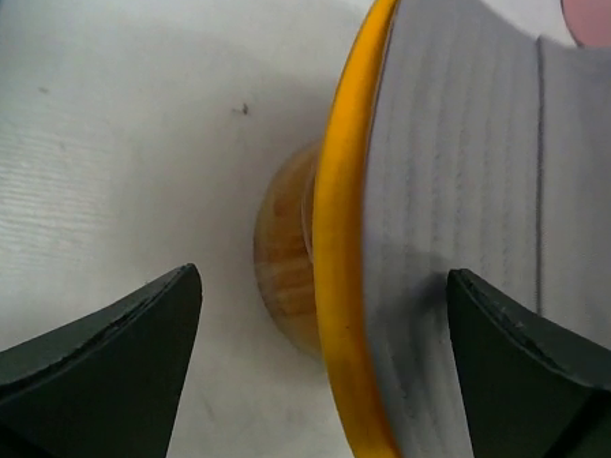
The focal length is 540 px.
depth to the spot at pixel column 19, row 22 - 265 mm
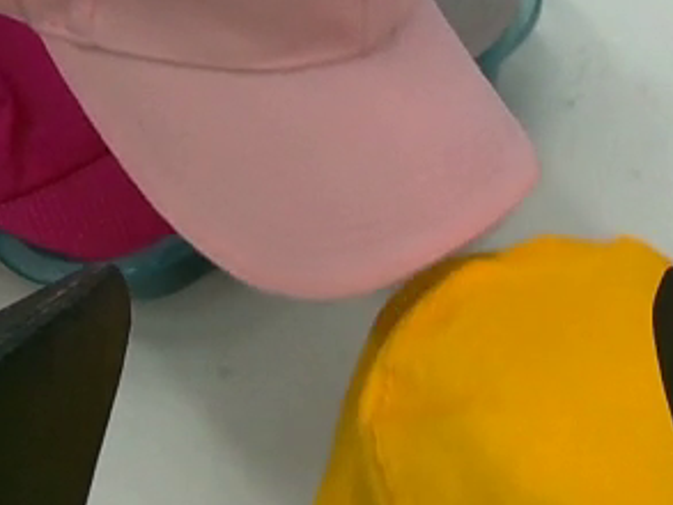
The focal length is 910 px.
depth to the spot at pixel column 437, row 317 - 293 mm
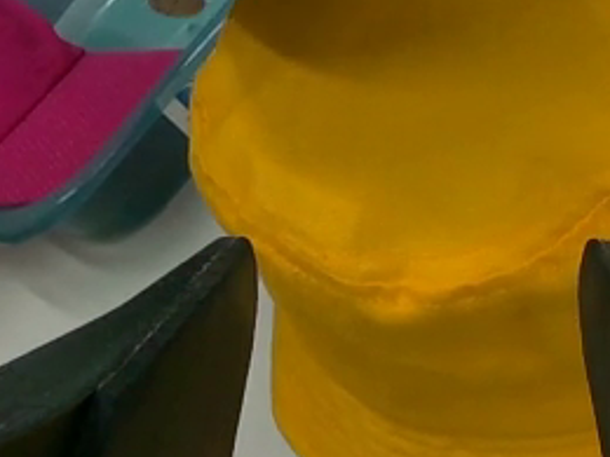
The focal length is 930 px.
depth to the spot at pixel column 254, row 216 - 253 mm
